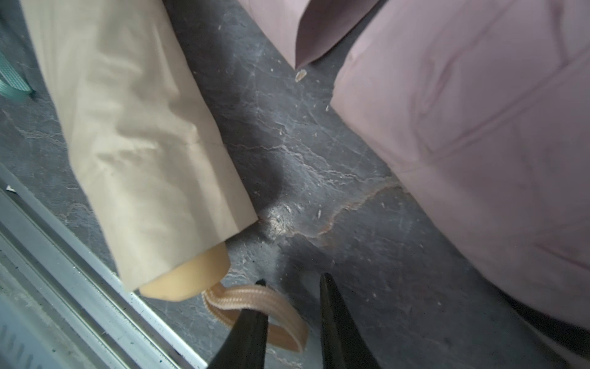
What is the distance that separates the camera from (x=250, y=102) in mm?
109

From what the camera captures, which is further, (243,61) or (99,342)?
(99,342)

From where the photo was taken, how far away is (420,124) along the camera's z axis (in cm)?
5.6

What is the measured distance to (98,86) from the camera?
0.232 ft

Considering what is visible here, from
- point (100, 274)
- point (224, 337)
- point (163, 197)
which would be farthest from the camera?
point (100, 274)

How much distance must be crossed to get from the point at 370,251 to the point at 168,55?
4.68 inches

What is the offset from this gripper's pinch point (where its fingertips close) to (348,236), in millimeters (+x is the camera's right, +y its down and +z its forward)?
(28, -25, 6)

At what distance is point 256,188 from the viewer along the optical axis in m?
0.111

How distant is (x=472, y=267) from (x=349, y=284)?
54 millimetres

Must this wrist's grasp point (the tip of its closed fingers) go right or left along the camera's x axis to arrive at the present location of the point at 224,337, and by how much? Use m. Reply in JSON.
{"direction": "left", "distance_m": 0.039}

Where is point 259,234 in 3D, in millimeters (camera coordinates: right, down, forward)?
(-17, 28, 112)

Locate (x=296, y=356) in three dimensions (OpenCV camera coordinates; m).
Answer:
(0.003, 0.088, 0.110)

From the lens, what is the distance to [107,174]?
0.067m

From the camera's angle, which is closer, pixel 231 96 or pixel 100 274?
pixel 231 96

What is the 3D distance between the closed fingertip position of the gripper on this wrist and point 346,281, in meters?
0.028

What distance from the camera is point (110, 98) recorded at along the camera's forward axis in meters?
0.070

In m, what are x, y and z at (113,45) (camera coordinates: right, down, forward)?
(-0.064, -0.045, 0.074)

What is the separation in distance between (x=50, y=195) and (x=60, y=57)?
0.406ft

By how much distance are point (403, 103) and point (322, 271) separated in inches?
3.18

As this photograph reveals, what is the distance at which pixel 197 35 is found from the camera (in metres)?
0.114

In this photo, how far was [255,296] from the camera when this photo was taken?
0.080 metres

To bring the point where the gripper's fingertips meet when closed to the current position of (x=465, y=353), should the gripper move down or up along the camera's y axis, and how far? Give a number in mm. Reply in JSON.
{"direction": "down", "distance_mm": 22}

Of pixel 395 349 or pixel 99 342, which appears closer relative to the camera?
pixel 395 349

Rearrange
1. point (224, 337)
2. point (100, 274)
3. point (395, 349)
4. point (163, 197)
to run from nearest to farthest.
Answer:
point (163, 197) → point (395, 349) → point (224, 337) → point (100, 274)

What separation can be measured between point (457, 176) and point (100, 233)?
0.194 m

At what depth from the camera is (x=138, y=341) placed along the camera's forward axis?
0.136 m

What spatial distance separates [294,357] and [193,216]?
94mm
